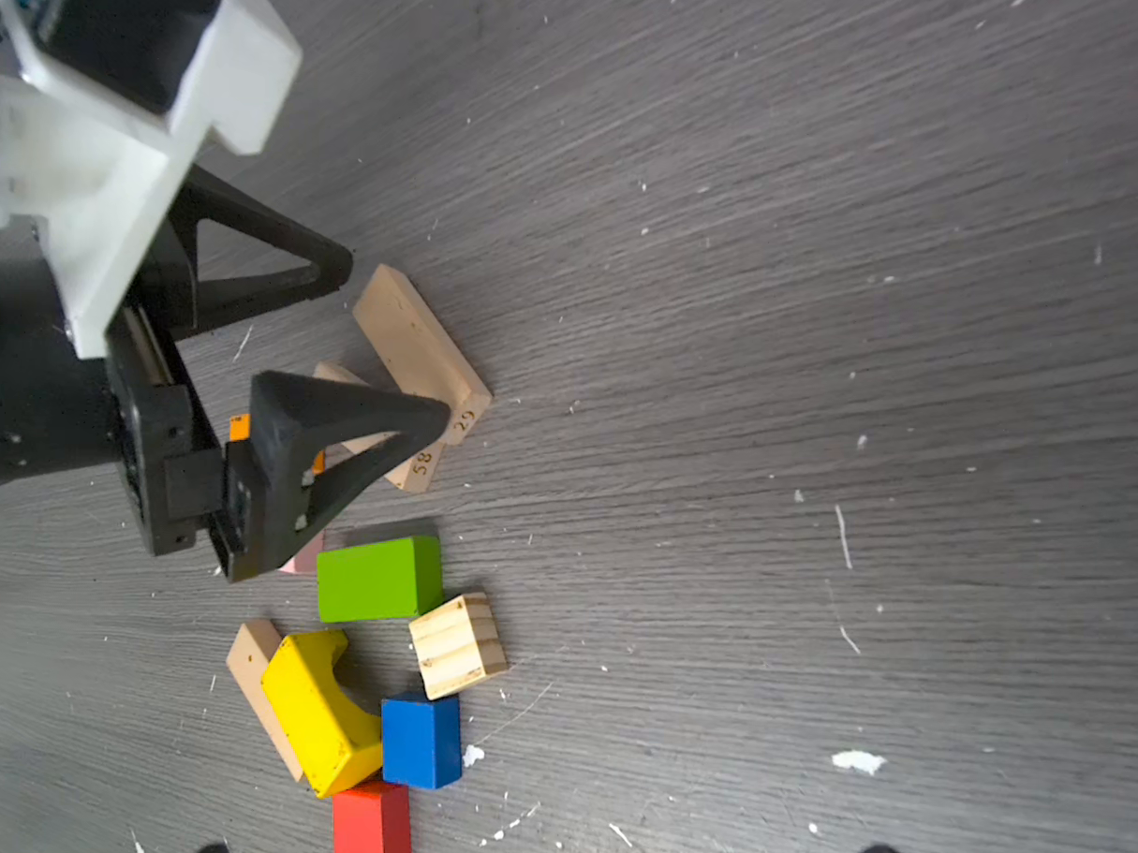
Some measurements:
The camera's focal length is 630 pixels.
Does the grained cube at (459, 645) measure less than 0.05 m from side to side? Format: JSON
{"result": true}
